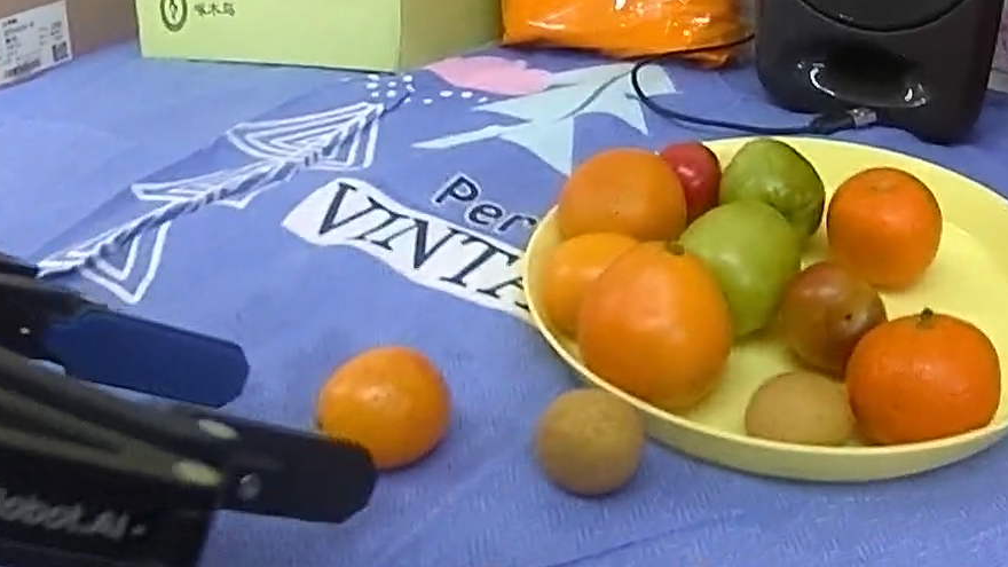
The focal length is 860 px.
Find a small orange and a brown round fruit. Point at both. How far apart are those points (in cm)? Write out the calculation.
Small orange: pixel (387, 402), depth ≈ 20.7 cm
Brown round fruit: pixel (826, 309), depth ≈ 23.0 cm
Difference in the image plane ≈ 11.8 cm
Depth difference = 23.0 - 20.7 = 2.3 cm
Total distance = √(difference in the image plane² + depth difference²) = √(11.8² + 2.3²) = 12.0 cm
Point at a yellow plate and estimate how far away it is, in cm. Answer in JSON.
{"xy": [998, 273], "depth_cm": 28.0}
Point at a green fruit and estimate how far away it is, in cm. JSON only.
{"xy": [743, 242], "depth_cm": 24.1}
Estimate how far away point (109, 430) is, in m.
0.116
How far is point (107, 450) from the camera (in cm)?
10.8
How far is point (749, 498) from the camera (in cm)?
20.6
